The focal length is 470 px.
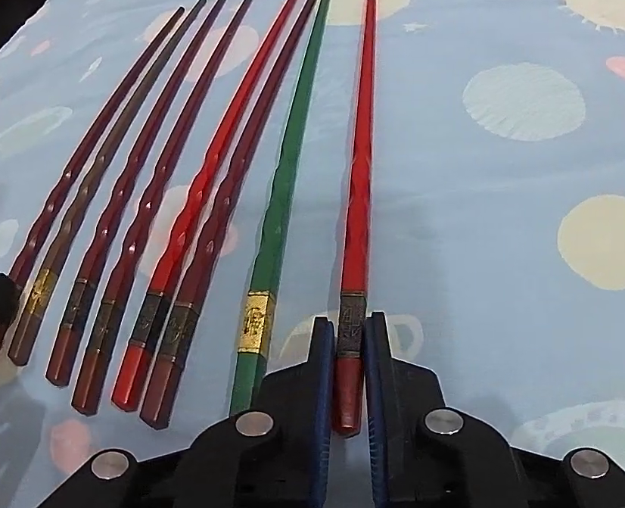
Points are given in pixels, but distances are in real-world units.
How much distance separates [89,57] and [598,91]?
0.974ft

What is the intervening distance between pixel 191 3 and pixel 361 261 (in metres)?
0.234

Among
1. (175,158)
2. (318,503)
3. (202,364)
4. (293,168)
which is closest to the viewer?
(318,503)

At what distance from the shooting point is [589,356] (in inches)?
4.27

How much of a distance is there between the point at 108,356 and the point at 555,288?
5.57 inches

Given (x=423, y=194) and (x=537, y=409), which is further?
(x=423, y=194)

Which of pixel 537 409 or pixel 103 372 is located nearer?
pixel 537 409

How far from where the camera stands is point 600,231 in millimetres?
126

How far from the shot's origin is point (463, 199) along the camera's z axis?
0.478 feet

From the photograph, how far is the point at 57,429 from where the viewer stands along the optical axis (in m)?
0.135

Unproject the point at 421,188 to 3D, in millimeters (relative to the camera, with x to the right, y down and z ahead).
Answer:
(36, -22, 152)

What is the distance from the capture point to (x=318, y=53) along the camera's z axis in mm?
203

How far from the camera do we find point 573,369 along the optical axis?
4.26 inches

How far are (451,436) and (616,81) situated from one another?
0.545 ft

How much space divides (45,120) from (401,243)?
0.738 feet

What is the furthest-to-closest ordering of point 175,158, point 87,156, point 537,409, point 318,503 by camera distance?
1. point 87,156
2. point 175,158
3. point 537,409
4. point 318,503

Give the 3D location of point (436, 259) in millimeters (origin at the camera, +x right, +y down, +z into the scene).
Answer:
(37, 2, 137)

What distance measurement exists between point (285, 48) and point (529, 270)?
0.154 m

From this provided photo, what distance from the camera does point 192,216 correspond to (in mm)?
166

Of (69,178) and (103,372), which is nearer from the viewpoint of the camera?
(103,372)

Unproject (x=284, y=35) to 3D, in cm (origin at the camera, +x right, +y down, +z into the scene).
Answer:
(-1.6, -11.1, 22.2)

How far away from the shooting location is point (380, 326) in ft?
0.375

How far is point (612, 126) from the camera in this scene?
0.145 meters
